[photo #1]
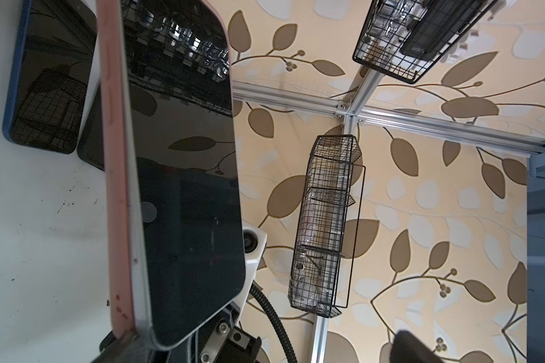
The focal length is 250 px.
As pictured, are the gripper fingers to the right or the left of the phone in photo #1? right
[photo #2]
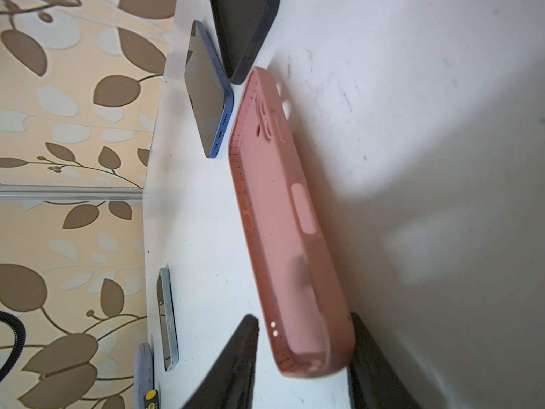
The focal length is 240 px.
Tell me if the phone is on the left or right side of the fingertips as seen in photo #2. left
